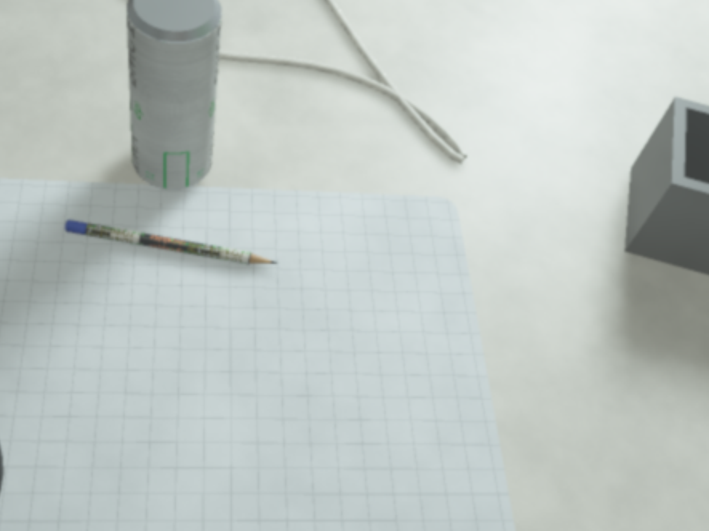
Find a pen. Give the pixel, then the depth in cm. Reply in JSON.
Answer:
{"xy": [164, 242], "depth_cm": 57.9}

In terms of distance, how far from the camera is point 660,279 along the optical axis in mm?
639

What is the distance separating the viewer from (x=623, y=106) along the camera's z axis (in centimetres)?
73.2

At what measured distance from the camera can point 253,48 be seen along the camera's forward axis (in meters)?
0.70

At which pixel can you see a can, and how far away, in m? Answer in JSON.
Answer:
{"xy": [173, 80], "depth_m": 0.530}

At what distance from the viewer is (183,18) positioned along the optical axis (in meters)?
0.51

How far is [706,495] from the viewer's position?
0.55 metres

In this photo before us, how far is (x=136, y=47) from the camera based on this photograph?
51.9 cm

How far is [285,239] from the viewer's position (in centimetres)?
60.5
